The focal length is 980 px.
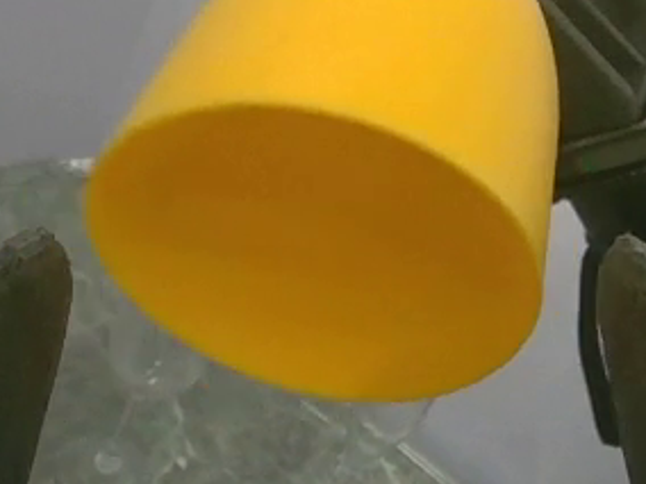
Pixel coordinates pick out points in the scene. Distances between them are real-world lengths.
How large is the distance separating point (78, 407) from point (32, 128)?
0.35 m

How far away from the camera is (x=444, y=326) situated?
0.17 metres

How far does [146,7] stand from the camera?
102.0 cm

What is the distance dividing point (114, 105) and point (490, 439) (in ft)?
1.74

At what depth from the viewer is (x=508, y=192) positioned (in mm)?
148

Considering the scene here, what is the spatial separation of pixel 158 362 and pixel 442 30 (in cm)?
72.7

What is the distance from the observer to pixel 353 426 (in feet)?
2.95

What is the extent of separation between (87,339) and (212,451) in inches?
5.73

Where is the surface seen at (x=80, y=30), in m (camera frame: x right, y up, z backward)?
(-0.239, 0.210, -0.967)

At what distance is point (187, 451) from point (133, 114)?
0.66m

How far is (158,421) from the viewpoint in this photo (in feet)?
2.62

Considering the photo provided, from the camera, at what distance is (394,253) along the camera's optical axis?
16.8 cm

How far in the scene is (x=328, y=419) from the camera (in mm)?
893

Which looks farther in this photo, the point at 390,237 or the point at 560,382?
the point at 560,382

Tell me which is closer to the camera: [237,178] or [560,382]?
[237,178]

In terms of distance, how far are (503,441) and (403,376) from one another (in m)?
0.76

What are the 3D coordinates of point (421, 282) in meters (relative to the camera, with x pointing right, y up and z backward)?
(0.017, -0.007, -0.170)

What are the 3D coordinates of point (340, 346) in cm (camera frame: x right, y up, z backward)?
(0.3, -1.9, -18.5)

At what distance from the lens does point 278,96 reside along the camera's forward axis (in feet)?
0.48

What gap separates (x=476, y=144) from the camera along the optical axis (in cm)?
14.9
